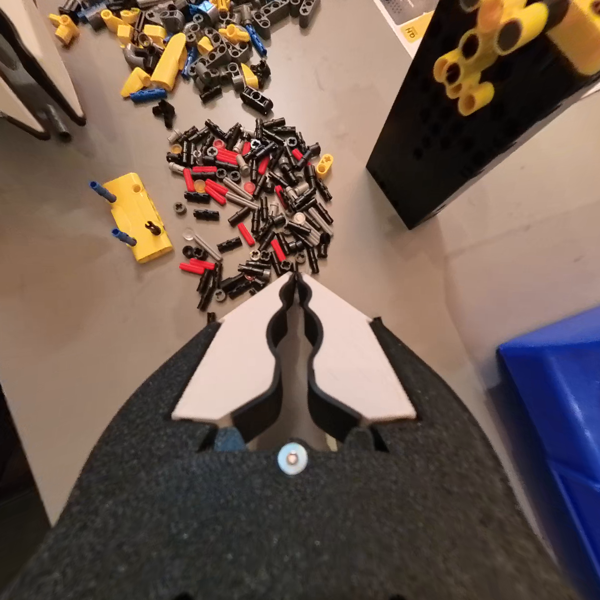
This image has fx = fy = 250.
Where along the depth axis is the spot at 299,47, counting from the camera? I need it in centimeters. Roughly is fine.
Depth: 19 centimeters.
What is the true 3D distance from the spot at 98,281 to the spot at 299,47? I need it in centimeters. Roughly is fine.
Roughly 22 centimeters.
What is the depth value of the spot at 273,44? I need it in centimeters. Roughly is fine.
The spot at 273,44 sits about 19 centimeters away.
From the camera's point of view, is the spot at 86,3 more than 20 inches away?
no
